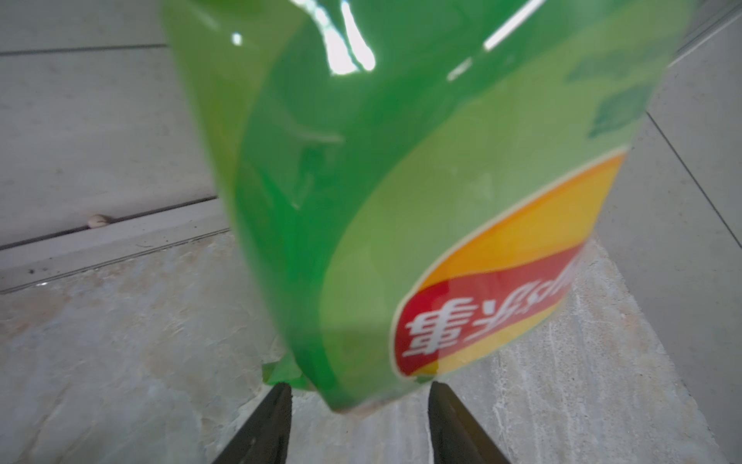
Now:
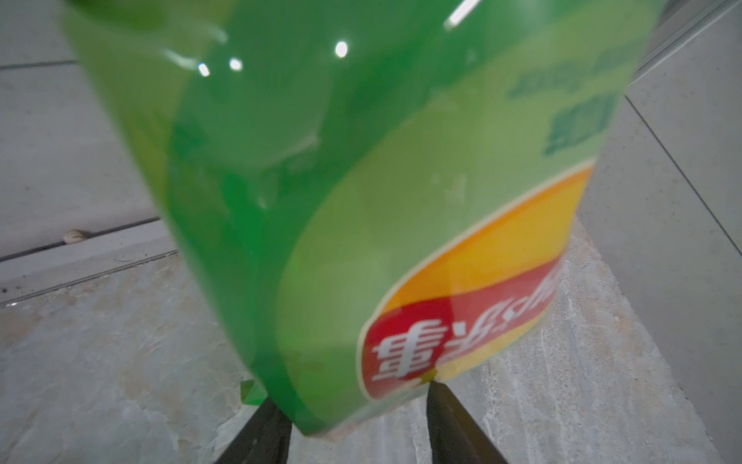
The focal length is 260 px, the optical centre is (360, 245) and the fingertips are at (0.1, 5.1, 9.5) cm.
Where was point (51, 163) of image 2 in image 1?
[84, 147]
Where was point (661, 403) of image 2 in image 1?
[665, 398]
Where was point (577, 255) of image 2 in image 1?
[586, 252]
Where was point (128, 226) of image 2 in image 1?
[149, 213]
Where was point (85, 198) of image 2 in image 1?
[112, 183]
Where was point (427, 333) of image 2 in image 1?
[458, 310]
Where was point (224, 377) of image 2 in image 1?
[245, 360]
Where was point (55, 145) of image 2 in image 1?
[90, 130]
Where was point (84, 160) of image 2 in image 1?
[115, 145]
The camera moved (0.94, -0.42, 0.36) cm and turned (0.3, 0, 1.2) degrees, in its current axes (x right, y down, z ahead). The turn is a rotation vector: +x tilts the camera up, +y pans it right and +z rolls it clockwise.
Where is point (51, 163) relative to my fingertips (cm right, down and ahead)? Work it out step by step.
Same point in image 1: (84, 147)
Lens distortion: small
Without the rotation = (84, 147) rotated by (-0.3, 0, -1.2) degrees = (83, 154)
Disparity in x = 83 - 51 = 32 px
Pixels from centre = 83 - 360 = -277 px
Depth = (focal length * move right - pixels from centre * move ahead) / disparity = (260 * 0.94 - (-277) * 0.36) / 32 = (244.4 - (-99.72)) / 32 = 344.12 / 32 = 10.8 cm
Right of the camera ≈ -12.9 cm
Down from the camera ≈ -3.2 cm
Offset = (right, down, depth) - fingertips = (-12.9, -3.2, 10.8) - (0.1, 5.1, 9.5) = (-13.0, -8.3, 1.3) cm
Between the fingers? no
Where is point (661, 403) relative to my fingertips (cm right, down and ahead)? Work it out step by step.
Same point in image 1: (665, 398)
Lens distortion: small, but non-square pixels can throw off triangulation
Estimated depth ≈ 18.2 cm
Right of the camera ≈ 21.3 cm
Down from the camera ≈ 10.3 cm
Offset = (right, down, depth) - fingertips = (21.3, 10.3, 18.2) - (0.1, 5.1, 9.5) = (21.2, 5.2, 8.7) cm
Between the fingers? no
